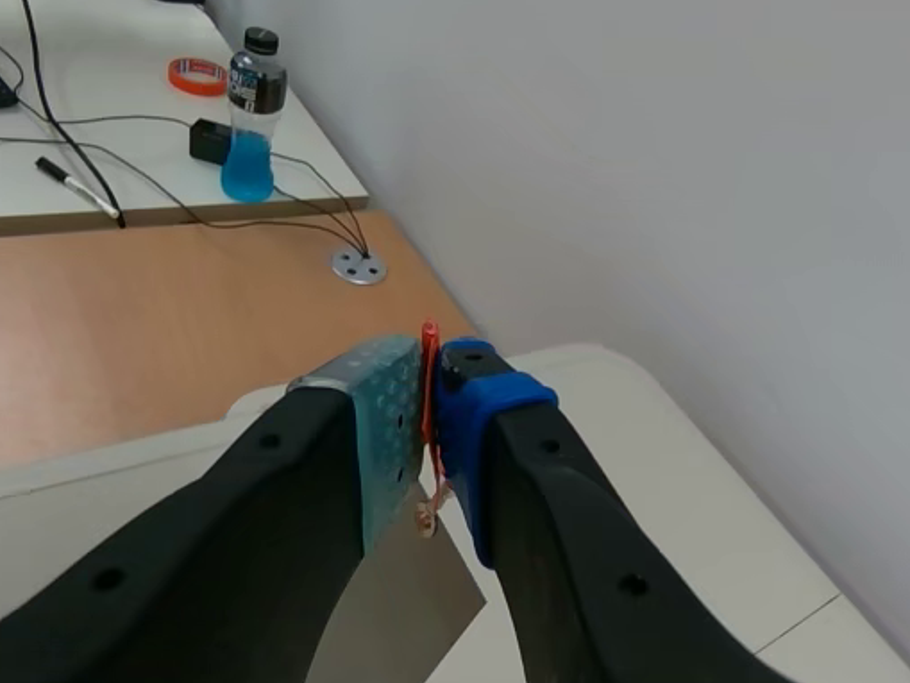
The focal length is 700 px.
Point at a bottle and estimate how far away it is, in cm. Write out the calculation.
Position in the image: (256, 93)
Edge pixels: (245, 201), (263, 29)
Size in the image = √((263 - 245)² + (201 - 29)²) = 173 px
True size ≈ 22.7 cm
Depth = focal length × true size / size in the image = 700 × 22.7 / 173 = 91.8 cm
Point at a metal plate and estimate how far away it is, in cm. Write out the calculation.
Position in the image: (358, 270)
Edge pixels: (331, 259), (385, 274)
Size in the image = √((385 - 331)² + (274 - 259)²) = 56 px
True size ≈ 7.4 cm
Depth = focal length × true size / size in the image = 700 × 7.4 / 56 = 92.5 cm
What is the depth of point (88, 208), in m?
0.844
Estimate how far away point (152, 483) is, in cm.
39.4
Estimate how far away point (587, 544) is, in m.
0.071
